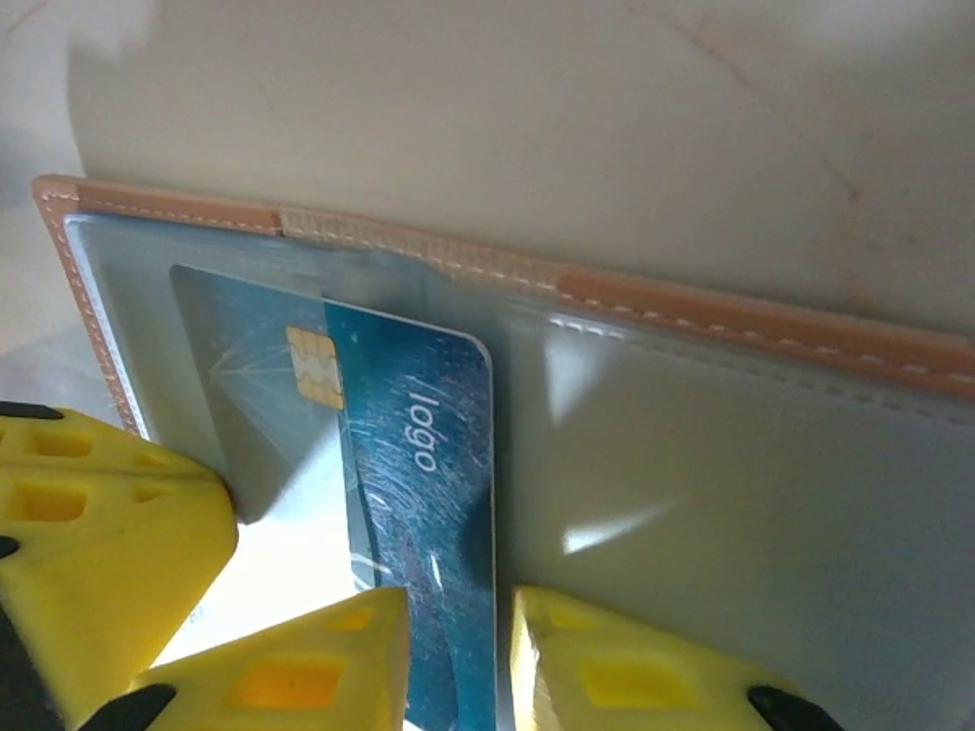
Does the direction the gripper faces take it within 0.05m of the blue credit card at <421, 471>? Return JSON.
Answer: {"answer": true}
